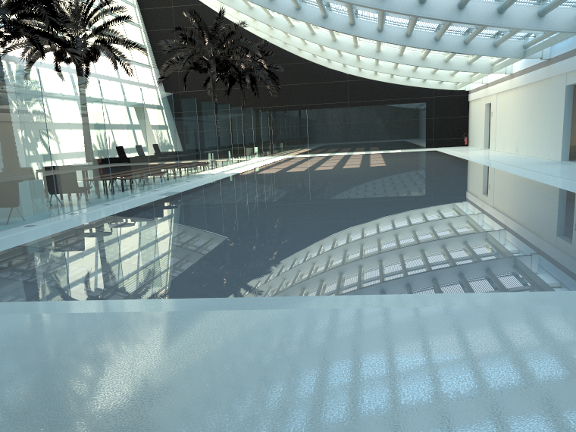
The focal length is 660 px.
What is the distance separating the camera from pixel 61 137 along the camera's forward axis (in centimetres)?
1319

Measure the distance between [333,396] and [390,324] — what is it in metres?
1.30

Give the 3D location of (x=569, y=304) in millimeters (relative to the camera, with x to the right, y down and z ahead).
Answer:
(2031, 635, 4752)

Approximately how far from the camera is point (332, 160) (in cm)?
3286

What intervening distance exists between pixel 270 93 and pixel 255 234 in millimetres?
30791

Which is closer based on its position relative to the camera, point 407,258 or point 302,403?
point 302,403

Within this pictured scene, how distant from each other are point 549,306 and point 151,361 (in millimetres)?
2783

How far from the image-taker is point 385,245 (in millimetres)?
7761

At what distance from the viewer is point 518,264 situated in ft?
20.9

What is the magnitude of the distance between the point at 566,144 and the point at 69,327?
64.8 ft

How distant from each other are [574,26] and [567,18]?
0.26 m

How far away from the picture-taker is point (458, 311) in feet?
15.2

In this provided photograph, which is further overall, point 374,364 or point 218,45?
point 218,45

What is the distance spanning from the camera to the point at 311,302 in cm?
523

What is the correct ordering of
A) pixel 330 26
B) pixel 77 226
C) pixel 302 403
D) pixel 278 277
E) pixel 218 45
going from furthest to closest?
1. pixel 218 45
2. pixel 330 26
3. pixel 77 226
4. pixel 278 277
5. pixel 302 403

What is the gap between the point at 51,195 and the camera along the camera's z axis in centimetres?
1254

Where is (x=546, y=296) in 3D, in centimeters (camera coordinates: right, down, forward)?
(198, 62, 505)

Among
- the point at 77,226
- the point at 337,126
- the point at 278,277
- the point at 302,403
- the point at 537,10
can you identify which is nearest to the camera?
the point at 302,403

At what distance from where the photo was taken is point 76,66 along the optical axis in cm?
2478

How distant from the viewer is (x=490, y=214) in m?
10.0

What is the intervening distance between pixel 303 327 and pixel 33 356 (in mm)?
1750

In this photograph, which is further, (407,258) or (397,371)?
(407,258)

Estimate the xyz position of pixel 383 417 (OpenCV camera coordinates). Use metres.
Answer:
(0.44, 0.91, 2.91)
